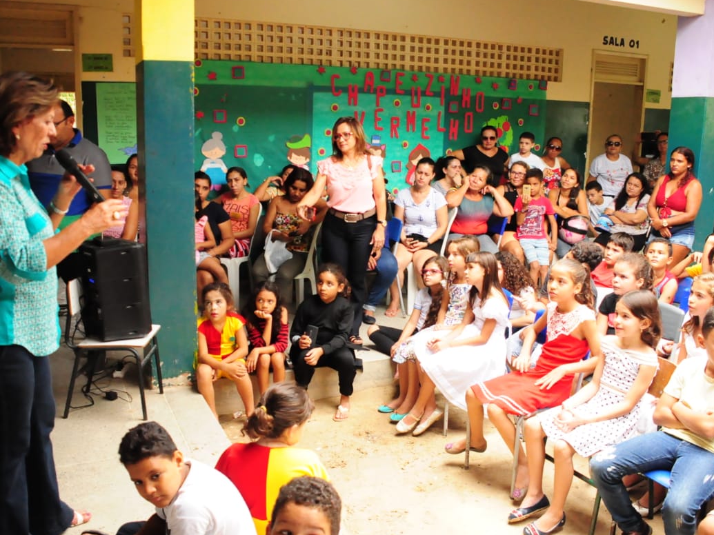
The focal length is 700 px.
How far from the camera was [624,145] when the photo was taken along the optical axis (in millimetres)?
10463

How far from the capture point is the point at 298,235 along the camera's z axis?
5726mm

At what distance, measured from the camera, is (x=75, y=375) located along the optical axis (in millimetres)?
3614

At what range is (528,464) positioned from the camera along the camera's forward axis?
143 inches

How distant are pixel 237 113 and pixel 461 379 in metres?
3.77

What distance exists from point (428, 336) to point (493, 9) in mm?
4853

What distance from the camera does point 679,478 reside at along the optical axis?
9.48 feet

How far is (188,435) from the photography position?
3602mm

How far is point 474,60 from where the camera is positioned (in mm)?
7867

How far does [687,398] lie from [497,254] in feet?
6.57

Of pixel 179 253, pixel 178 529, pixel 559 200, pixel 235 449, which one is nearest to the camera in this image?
pixel 178 529

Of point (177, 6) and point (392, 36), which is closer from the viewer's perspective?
point (177, 6)

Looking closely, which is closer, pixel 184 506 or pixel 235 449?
pixel 184 506

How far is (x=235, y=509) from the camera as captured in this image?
1981 mm

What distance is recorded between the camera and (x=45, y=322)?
2.19 m

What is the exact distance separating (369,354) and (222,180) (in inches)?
102

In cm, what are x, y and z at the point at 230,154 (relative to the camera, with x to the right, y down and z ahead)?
(-122, -109, 678)

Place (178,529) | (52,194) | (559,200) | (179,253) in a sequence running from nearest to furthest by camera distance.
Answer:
(178,529) → (52,194) → (179,253) → (559,200)

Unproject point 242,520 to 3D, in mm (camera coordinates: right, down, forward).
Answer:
(-323, 715, 1984)

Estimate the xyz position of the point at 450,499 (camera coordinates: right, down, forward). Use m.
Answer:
(0.49, 1.23, 3.76)
